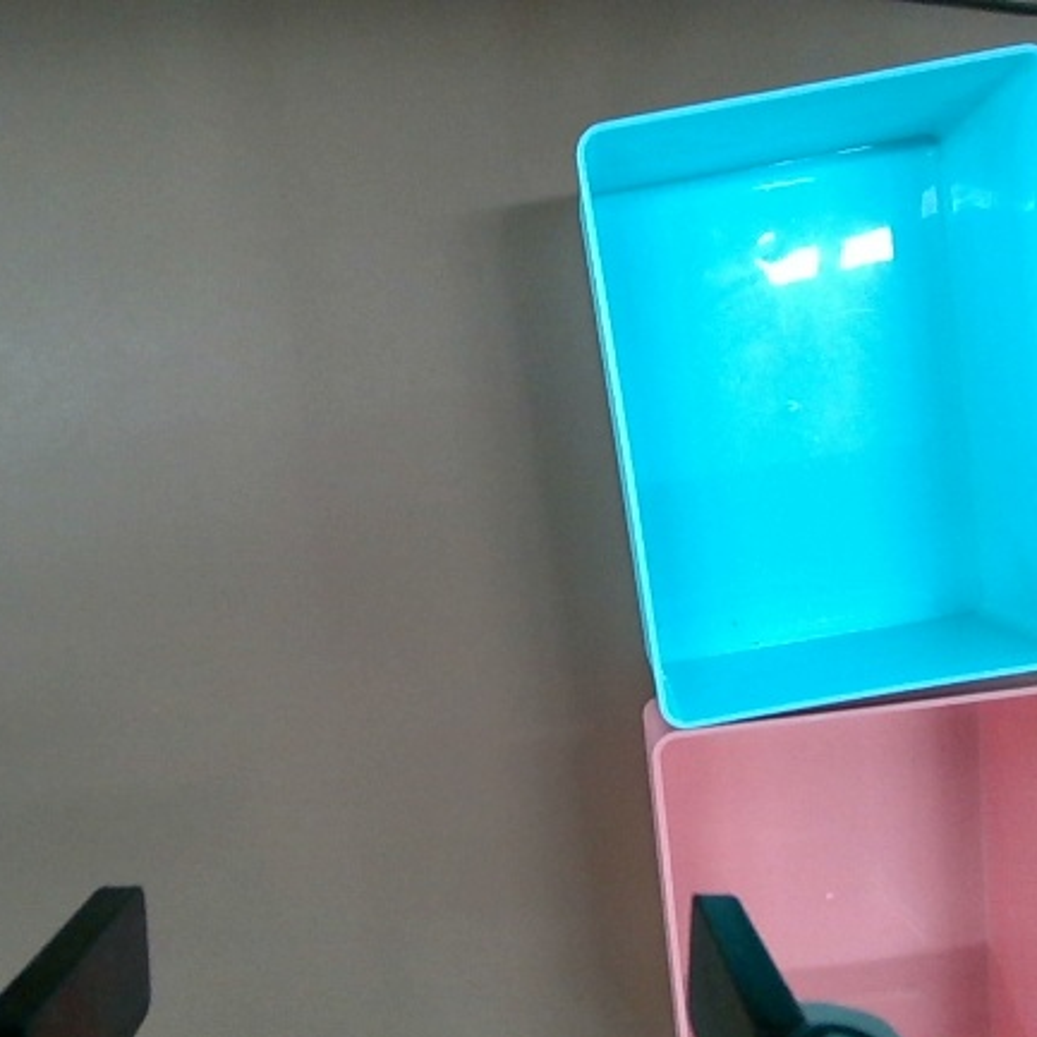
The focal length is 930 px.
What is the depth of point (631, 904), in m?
0.627
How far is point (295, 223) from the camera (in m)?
0.575
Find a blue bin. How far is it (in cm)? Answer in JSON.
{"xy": [829, 269], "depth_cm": 57.8}
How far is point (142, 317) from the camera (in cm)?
58.1
